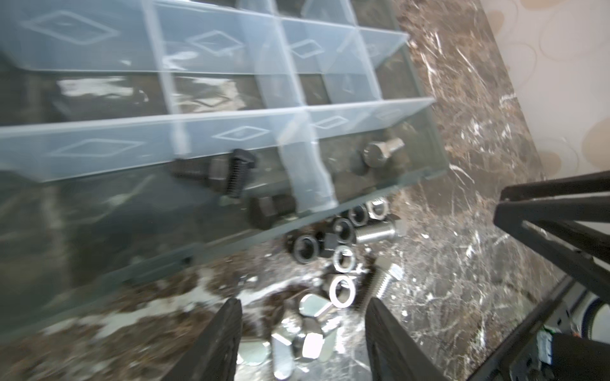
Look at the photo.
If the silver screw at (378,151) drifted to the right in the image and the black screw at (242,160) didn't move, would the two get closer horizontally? no
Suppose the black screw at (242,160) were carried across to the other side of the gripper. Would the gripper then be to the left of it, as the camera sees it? yes
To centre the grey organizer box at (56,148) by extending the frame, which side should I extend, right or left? left
